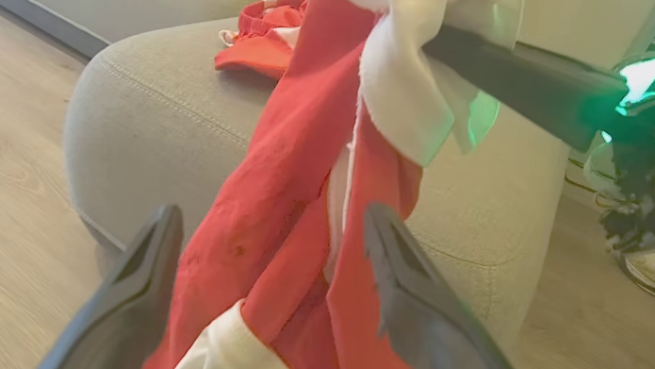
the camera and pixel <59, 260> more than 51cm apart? Yes.
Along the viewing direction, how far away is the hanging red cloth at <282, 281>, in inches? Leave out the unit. 7.9
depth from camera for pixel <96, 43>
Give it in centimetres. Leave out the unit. 110.2
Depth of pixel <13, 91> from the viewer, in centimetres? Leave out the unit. 100.0
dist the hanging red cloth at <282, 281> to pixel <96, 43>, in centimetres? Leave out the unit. 113.7
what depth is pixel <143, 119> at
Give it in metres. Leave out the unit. 0.494
